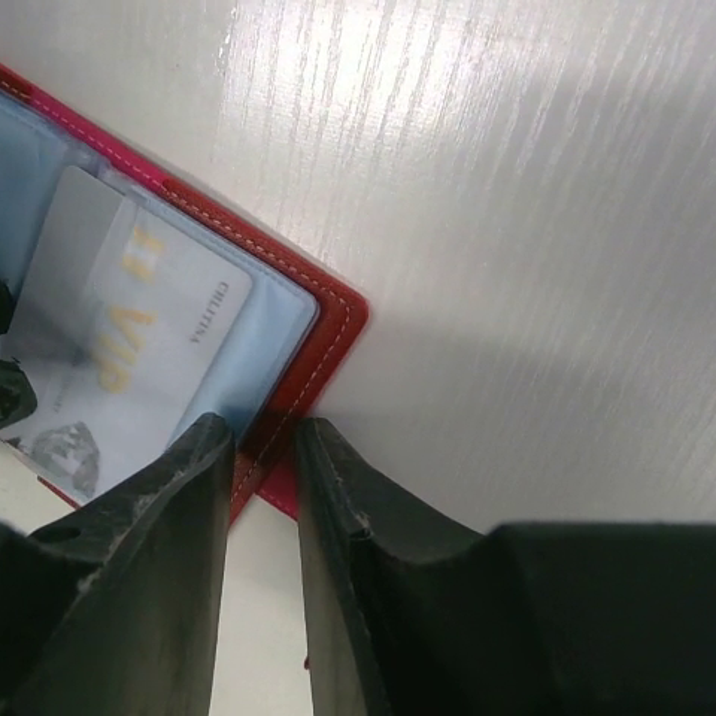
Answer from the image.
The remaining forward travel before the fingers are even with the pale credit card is 2.1 cm.
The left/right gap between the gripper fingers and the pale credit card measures 3.6 cm left.
